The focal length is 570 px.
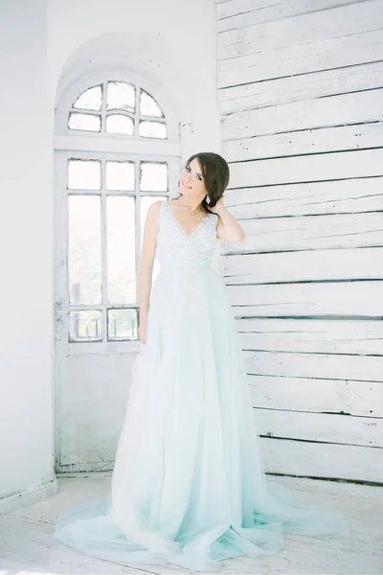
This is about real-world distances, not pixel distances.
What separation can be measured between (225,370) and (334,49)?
6.83ft

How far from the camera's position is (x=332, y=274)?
11.2 ft

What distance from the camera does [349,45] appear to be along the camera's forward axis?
3406 millimetres

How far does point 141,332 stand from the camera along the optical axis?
9.48 ft

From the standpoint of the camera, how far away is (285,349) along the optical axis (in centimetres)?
354

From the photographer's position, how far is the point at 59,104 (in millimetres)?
3709

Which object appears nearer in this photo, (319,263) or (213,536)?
(213,536)

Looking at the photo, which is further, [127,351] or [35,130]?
[127,351]

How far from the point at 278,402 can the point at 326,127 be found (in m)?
1.72

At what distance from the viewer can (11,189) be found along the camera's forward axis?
10.1 ft

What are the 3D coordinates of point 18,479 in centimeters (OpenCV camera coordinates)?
(-95, 105, 309)

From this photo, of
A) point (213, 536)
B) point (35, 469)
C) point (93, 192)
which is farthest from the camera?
point (93, 192)

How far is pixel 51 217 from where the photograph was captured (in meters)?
3.30

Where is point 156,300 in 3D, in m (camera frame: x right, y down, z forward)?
(-0.18, 0.07, 2.86)

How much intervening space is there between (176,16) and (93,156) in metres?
1.05

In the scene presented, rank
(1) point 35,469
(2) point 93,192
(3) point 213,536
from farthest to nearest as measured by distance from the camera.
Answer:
1. (2) point 93,192
2. (1) point 35,469
3. (3) point 213,536

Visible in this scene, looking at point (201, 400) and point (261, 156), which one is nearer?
point (201, 400)

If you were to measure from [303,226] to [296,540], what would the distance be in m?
1.79

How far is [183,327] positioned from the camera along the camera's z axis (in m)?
2.77

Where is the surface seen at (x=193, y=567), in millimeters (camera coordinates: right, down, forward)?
(10, 1155, 2332)

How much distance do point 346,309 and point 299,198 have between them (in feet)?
2.42

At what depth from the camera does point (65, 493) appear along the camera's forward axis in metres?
3.34

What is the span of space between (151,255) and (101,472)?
5.43 feet
